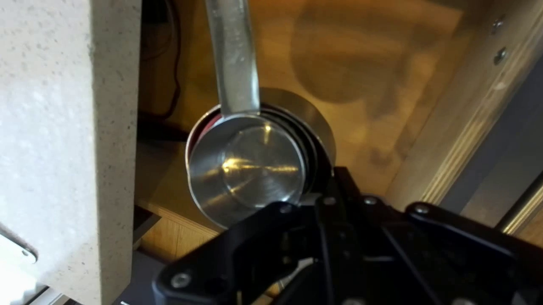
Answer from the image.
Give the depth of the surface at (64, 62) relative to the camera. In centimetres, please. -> approximately 16.2 centimetres
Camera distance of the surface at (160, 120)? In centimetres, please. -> approximately 34.5 centimetres
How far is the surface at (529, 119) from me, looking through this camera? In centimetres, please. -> approximately 16.1 centimetres
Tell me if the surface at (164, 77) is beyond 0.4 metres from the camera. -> no
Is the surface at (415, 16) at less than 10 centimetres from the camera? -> no
